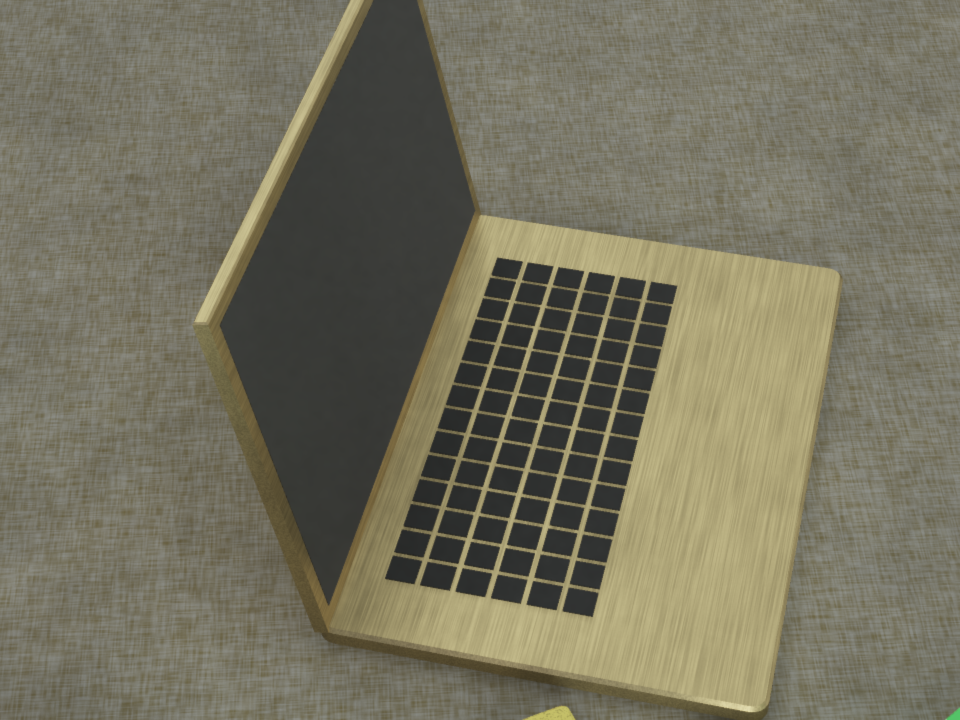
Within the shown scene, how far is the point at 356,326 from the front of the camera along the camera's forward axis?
3.829 ft

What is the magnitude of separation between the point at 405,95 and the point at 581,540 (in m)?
0.273

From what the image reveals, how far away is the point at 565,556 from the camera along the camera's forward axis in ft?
3.821

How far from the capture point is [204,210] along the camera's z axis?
1389mm

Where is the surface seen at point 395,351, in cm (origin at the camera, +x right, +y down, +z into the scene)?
(-4.7, -0.5, 122.3)

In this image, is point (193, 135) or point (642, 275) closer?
point (642, 275)

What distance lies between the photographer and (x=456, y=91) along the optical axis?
148.0 cm

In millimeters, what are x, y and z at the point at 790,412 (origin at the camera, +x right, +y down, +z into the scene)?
(176, 30, 1243)

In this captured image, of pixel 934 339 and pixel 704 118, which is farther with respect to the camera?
pixel 704 118

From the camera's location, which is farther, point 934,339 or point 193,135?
point 193,135

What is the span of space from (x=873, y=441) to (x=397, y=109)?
0.327 metres

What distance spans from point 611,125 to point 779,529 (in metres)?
0.376

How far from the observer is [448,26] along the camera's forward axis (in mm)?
1535

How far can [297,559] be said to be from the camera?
109.5 cm

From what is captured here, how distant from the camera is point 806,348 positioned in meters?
1.282

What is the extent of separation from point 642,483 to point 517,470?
2.71 inches

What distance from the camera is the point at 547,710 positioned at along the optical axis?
1.078 m

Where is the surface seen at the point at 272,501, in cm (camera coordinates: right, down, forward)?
(-10.1, 6.9, 106.9)

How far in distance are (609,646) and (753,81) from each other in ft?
1.680

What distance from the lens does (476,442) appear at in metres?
1.224

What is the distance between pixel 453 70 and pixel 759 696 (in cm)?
56.4
